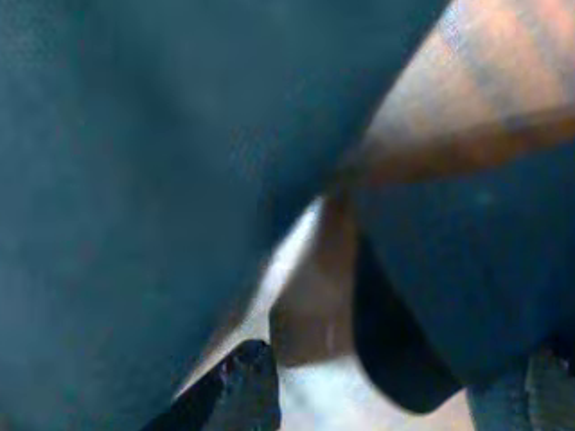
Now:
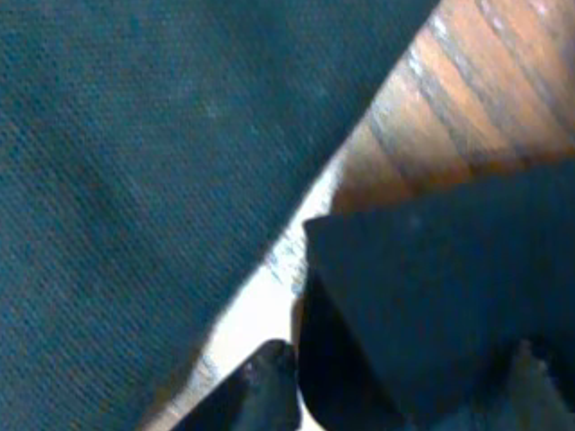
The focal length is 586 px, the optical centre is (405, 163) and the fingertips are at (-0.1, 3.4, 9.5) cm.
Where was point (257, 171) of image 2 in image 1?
[331, 74]
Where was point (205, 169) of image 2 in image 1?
[276, 73]
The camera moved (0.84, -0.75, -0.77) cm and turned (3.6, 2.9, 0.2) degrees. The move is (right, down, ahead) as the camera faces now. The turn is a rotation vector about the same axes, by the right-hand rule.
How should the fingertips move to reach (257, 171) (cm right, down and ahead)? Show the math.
Same point in image 1: (331, 74)
Lens distortion: small
Without the rotation = (331, 74) rotated by (-3.6, -2.9, -0.2) degrees = (301, 111)
Shift in y = 111 − 171 = -60 px
Pixels from centre = 111 − 163 = -52 px
Depth = (focal length × move down − pixels from centre × move ahead) ÷ shift = (586 × (-0.75) − (-52) × (-0.77)) ÷ (-60) = (-439.5 − 40.04) ÷ (-60) = -479.54 ÷ (-60) = 8.0 cm
Right of the camera = (x − centre x) × depth ÷ focal length = (257 − 405) × 8.0 ÷ 586 = -2.0 cm
Down from the camera = (y − centre y) × depth ÷ focal length = (171 − 163) × 8.0 ÷ 586 = 0.1 cm
From the fingertips = (right, down, depth) − fingertips = (-2.0, 0.1, 8.0) − (-0.1, 3.4, 9.5) = (-1.9, -3.3, -1.5) cm
Would the fingertips close on that exact spot? no
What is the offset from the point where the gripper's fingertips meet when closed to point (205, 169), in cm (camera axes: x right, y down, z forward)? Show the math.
Same point in image 1: (276, 73)
Lens distortion: small
Without the rotation = (276, 73) rotated by (-3.6, -2.9, -0.2) degrees = (245, 110)
Shift in y = 110 − 169 = -59 px
Pixels from centre = 110 − 163 = -53 px
Depth = (focal length × move down − pixels from centre × move ahead) ÷ shift = (586 × (-0.75) − (-53) × (-0.77)) ÷ (-59) = (-439.5 − 40.81) ÷ (-59) = -480.31 ÷ (-59) = 8.1 cm
Right of the camera = (x − centre x) × depth ÷ focal length = (205 − 405) × 8.1 ÷ 586 = -2.8 cm
Down from the camera = (y − centre y) × depth ÷ focal length = (169 − 163) × 8.1 ÷ 586 = 0.1 cm
From the fingertips = (right, down, depth) − fingertips = (-2.8, 0.1, 8.1) − (-0.1, 3.4, 9.5) = (-2.7, -3.3, -1.4) cm
Would the fingertips close on that exact spot? no
